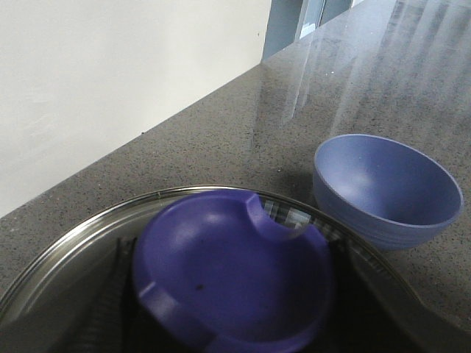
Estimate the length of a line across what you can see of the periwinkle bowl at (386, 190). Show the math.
Physical span ≈ 14.1 cm
Edge pixels: (319, 146), (443, 229)
Span in pixels = sqrt((443 - 319)^2 + (229 - 146)^2) = 149 px
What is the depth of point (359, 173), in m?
0.423
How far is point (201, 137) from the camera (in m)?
0.508
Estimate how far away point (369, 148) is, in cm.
42.0
